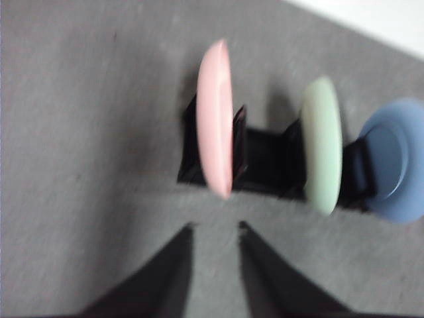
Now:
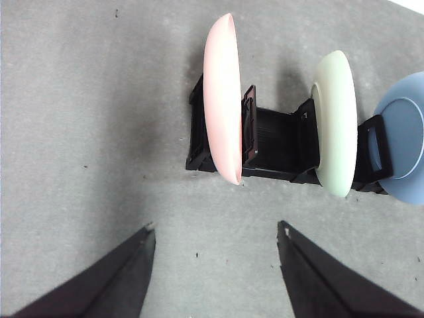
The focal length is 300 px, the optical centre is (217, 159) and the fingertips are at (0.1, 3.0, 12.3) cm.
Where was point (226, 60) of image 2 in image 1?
[218, 83]
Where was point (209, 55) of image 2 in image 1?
[203, 78]
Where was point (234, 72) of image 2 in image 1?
[226, 94]
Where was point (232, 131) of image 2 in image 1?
[222, 148]
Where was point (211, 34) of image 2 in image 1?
[205, 58]
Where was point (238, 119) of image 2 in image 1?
[229, 137]
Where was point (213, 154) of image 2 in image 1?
[204, 169]
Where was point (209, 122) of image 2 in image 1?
[200, 139]
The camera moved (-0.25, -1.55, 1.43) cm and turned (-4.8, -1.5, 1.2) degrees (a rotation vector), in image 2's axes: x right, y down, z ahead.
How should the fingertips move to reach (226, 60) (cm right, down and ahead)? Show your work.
Match in image 1: (218, 83)
Lens distortion: small
Corrected for the turn = (218, 83) rotated by (4.8, 1.5, -1.2) degrees = (224, 55)
Shift in y = 55 - 60 = -5 px, too small to triangulate
Depth by eye ≈ 28.9 cm
Right of the camera = (x - centre x) × depth / focal length = (226 - 217) × 28.9 / 300 = 0.9 cm
Down from the camera = (y - centre y) × depth / focal length = (60 - 159) × 28.9 / 300 = -9.5 cm
From the fingertips = (right, down, depth) - fingertips = (0.9, -9.5, 28.9) - (0.1, 3.0, 12.3) = (0.8, -12.5, 16.6) cm
Between the fingers? no
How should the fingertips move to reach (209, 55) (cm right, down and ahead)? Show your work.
Match in image 1: (203, 78)
Lens distortion: small
Corrected for the turn = (203, 78) rotated by (4.8, 1.5, -1.2) degrees = (209, 51)
Shift in y = 51 - 55 = -4 px, too small to triangulate
Depth by eye ≈ 29.5 cm
Right of the camera = (x - centre x) × depth / focal length = (209 - 217) × 29.5 / 300 = -0.8 cm
Down from the camera = (y - centre y) × depth / focal length = (55 - 159) × 29.5 / 300 = -10.2 cm
From the fingertips = (right, down, depth) - fingertips = (-0.8, -10.2, 29.5) - (0.1, 3.0, 12.3) = (-0.9, -13.2, 17.2) cm
Between the fingers? no
